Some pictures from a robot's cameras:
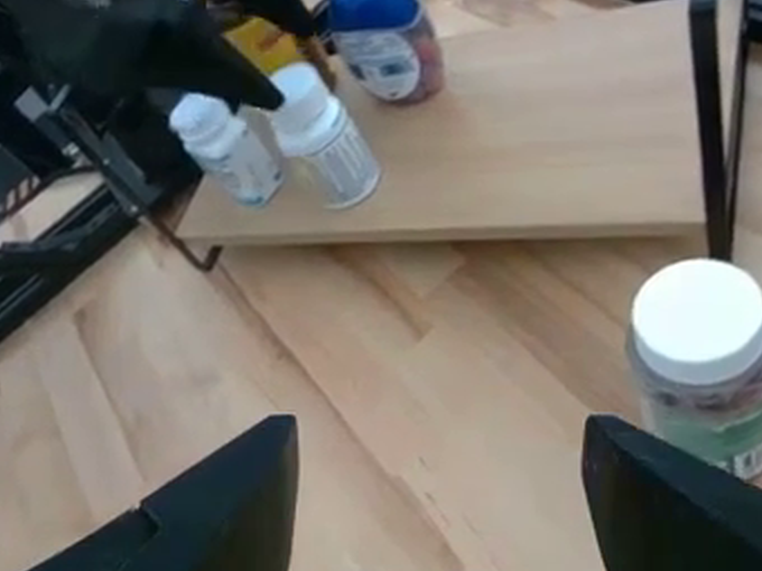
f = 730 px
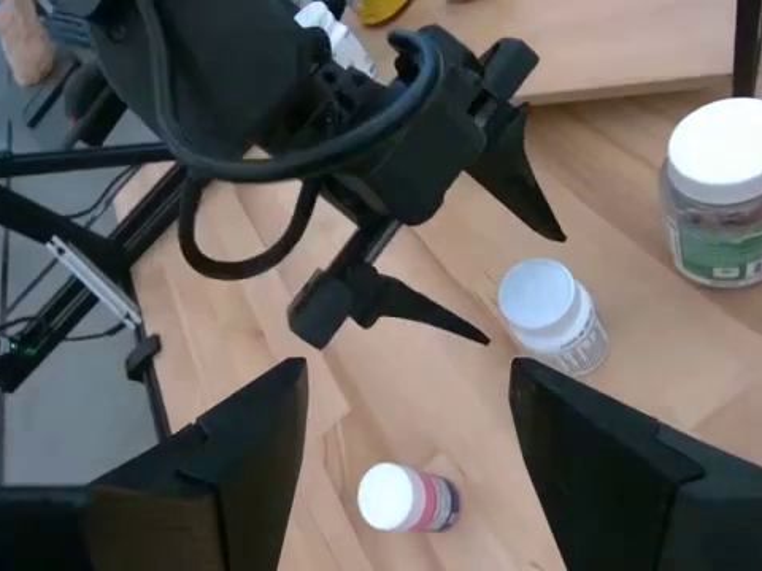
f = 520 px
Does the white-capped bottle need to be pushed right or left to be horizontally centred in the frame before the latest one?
Right.
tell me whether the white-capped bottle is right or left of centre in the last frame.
Right.
